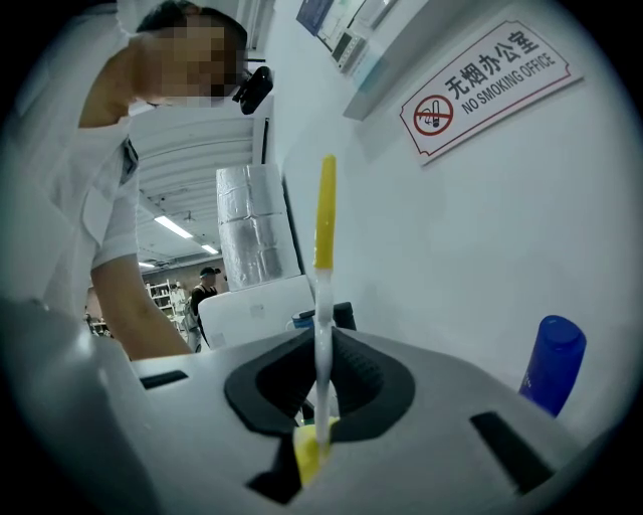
**Question:** Checking: how far is the surface at (x=250, y=207) from my camera right now?
(1) 0.72 m
(2) 0.23 m
(3) 0.13 m
(4) 0.41 m
**Answer:** 1

**Question:** How far is the surface at (x=245, y=303) from me, looking through this camera?
(1) 1.24 m
(2) 0.58 m
**Answer:** 2

**Question:** Of the surface at (x=292, y=189) and the surface at (x=428, y=230), which sits deeper in the scene?
(1) the surface at (x=292, y=189)
(2) the surface at (x=428, y=230)
**Answer:** 1

**Question:** Tell me the distance between the camera and the surface at (x=456, y=310).
(1) 0.17 m
(2) 0.29 m
**Answer:** 1

**Question:** Which has the larger depth value, the surface at (x=286, y=245) or the surface at (x=216, y=215)?
(1) the surface at (x=286, y=245)
(2) the surface at (x=216, y=215)
**Answer:** 2

